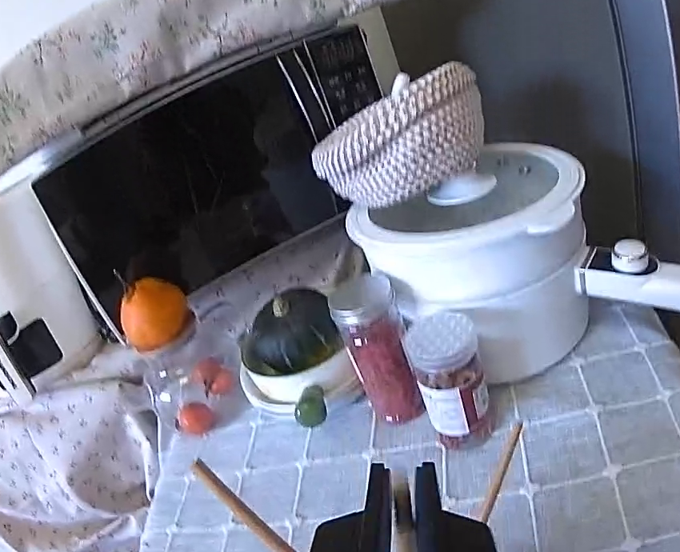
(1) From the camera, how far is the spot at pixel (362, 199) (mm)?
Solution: 462 mm
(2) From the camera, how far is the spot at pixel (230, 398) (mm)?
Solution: 608 mm
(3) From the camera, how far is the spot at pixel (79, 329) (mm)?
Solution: 662 mm
